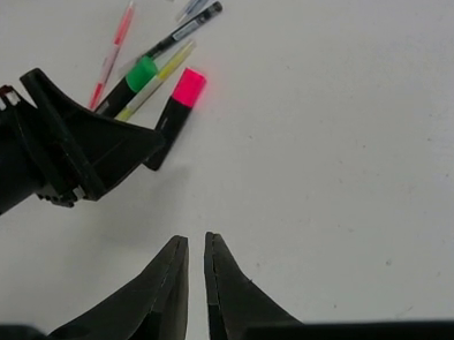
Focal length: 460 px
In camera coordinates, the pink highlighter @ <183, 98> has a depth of 43.5 centimetres.
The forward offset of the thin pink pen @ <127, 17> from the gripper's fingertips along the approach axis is 40.1 centimetres.
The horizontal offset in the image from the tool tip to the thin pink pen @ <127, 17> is 9.1 centimetres to the left.
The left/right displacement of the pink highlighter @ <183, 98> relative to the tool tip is 2.1 centimetres to the left.
